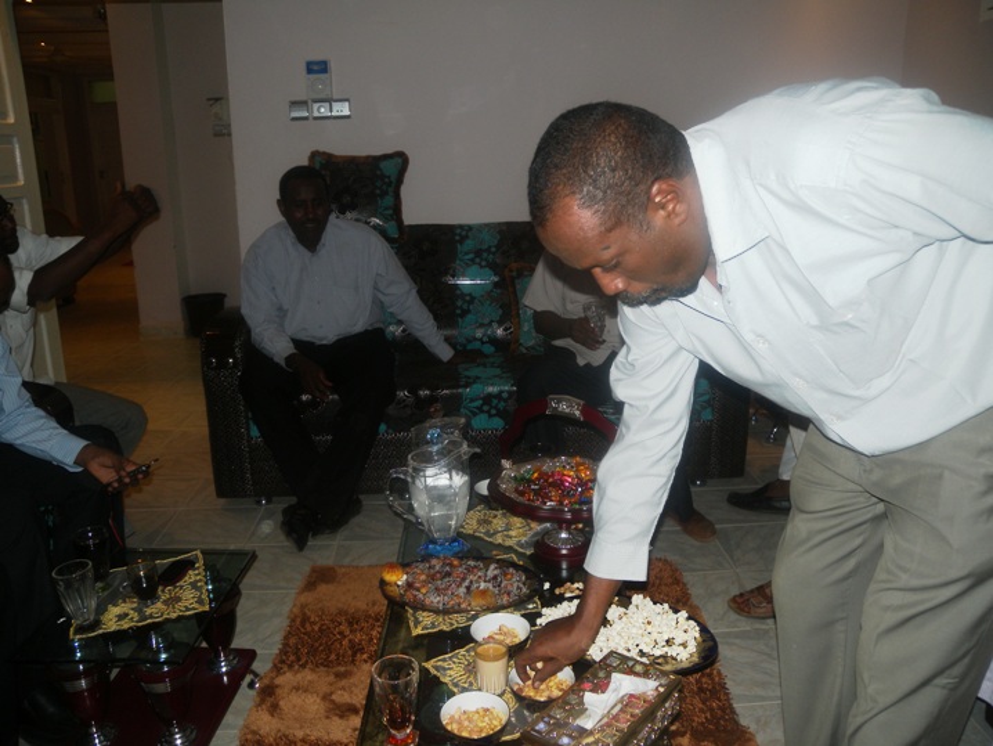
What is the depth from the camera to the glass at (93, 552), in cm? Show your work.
Edge pixels: (92, 525), (97, 581)
True size parallel to the image plane ≈ 12.2 cm
Size in the image = √((97 − 92)² + (581 − 525)²) = 56 px
Focal length ≈ 800 px
Depth = focal length × true size ÷ size in the image = 800 × 12.2 ÷ 56 = 174.3 cm
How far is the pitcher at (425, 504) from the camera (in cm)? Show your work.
Edge pixels: (436, 442), (435, 556)
True size parallel to the image plane ≈ 25.4 cm
Size in the image = √((436 − 435)² + (556 − 442)²) = 114 px
Depth = focal length × true size ÷ size in the image = 800 × 25.4 ÷ 114 = 178.2 cm
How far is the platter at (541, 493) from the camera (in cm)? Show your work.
Edge pixels: (488, 486), (593, 491)
True size parallel to the image plane ≈ 23.7 cm
Size in the image = √((593 − 488)² + (491 − 486)²) = 105 px
Depth = focal length × true size ÷ size in the image = 800 × 23.7 ÷ 105 = 180.6 cm
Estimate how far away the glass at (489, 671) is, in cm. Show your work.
Edge pixels: (490, 642), (490, 693)
True size parallel to the image plane ≈ 8.6 cm
Size in the image = 693 − 642 = 51 px
Depth = focal length × true size ÷ size in the image = 800 × 8.6 ÷ 51 = 134.9 cm
